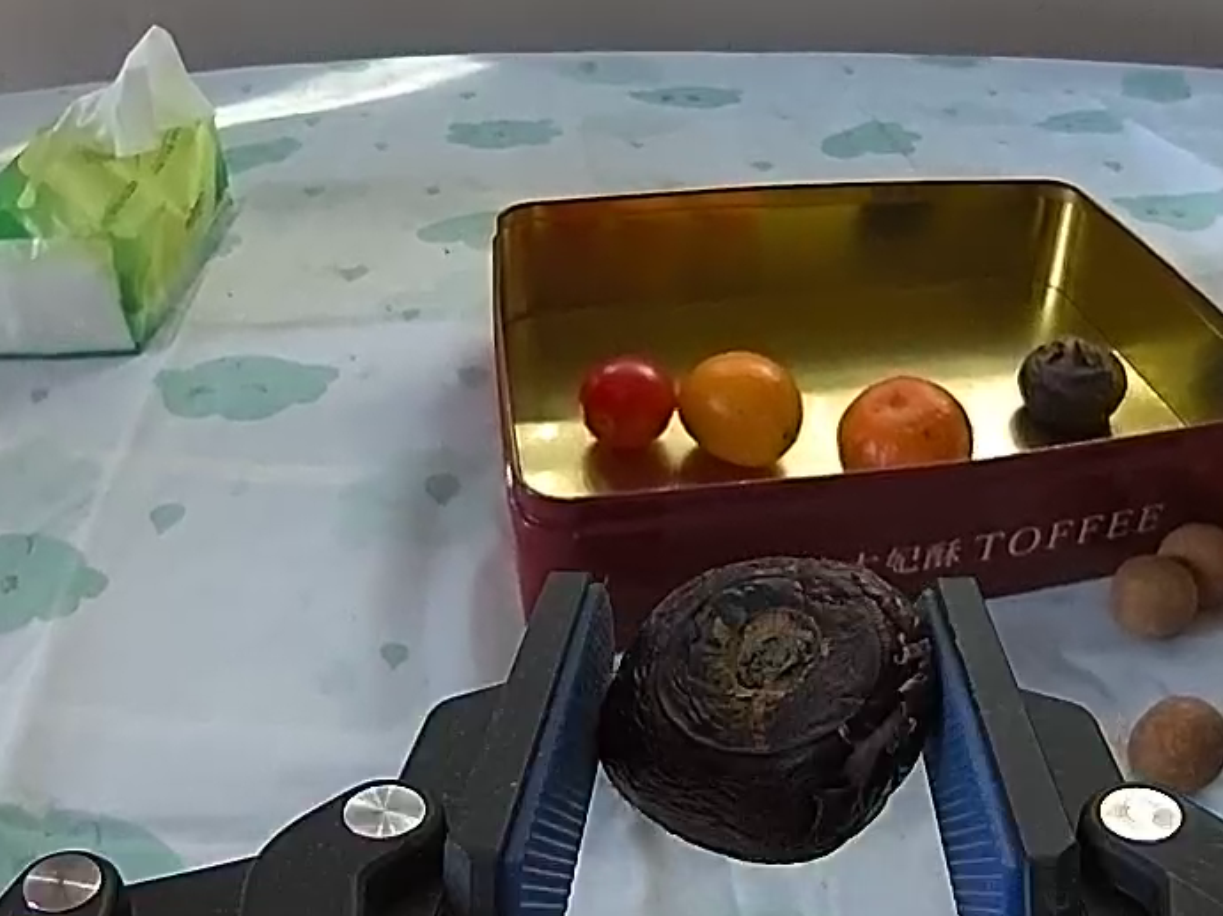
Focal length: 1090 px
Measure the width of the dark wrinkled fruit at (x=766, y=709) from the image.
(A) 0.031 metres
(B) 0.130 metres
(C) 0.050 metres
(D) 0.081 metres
A

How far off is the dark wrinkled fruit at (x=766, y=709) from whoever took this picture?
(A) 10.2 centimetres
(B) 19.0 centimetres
A

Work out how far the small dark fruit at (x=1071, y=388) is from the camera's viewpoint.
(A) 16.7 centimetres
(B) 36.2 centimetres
B

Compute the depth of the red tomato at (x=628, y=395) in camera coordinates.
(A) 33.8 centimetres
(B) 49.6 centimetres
A

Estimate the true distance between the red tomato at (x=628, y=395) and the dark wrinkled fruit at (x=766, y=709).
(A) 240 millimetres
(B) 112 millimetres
A

